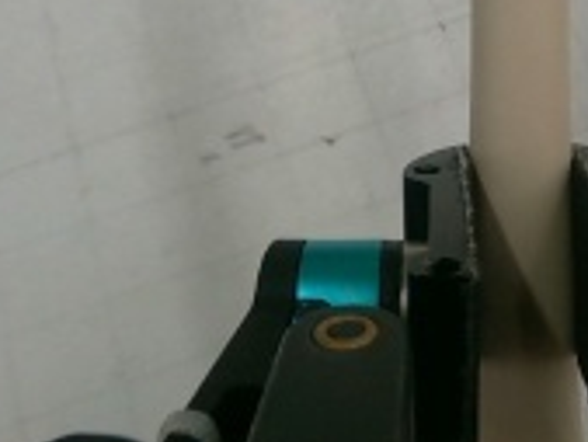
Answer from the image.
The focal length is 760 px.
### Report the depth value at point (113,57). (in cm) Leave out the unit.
20.2

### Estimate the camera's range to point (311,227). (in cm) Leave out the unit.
17.7

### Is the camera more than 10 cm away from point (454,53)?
yes

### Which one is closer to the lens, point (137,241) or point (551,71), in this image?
point (551,71)

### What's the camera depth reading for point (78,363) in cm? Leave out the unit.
18.0

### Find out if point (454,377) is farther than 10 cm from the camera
no

